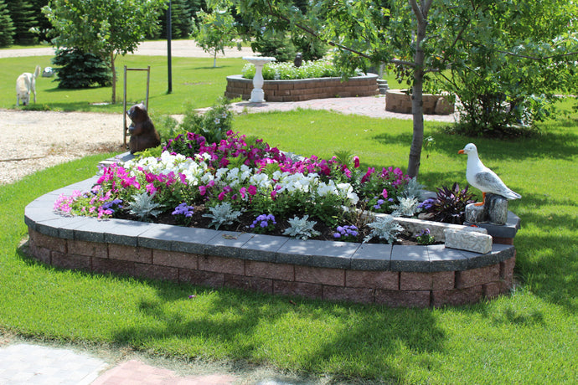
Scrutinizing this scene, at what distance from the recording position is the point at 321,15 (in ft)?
16.5

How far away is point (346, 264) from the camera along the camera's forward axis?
378 cm

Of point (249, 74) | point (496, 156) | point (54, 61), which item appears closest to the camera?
point (496, 156)

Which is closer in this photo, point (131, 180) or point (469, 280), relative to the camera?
point (469, 280)

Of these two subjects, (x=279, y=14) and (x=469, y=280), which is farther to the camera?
(x=279, y=14)

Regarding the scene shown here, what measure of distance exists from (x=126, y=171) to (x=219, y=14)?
1.82 metres

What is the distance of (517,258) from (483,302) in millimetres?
919

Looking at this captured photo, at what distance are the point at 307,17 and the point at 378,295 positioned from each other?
2.66 metres

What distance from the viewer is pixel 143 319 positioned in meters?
3.59

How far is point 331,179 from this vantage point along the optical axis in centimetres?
527

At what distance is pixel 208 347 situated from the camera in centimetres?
327

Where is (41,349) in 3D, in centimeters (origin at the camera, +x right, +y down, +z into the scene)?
(-155, 98, 333)

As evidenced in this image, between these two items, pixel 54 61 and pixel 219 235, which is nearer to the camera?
pixel 219 235

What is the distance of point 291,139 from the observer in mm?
9508

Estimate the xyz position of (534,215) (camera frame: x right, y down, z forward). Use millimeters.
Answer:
(2657, 250, 5773)

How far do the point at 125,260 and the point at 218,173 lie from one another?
1241 mm

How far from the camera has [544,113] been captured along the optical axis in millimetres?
9148

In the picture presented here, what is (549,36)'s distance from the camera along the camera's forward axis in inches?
360

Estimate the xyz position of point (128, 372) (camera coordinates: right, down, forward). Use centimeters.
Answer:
(-92, 104, 307)

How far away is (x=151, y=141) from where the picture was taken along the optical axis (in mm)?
7090

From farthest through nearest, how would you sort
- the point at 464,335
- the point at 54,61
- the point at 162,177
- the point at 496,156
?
the point at 54,61 > the point at 496,156 > the point at 162,177 > the point at 464,335

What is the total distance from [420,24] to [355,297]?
304 centimetres

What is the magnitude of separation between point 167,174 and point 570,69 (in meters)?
4.76
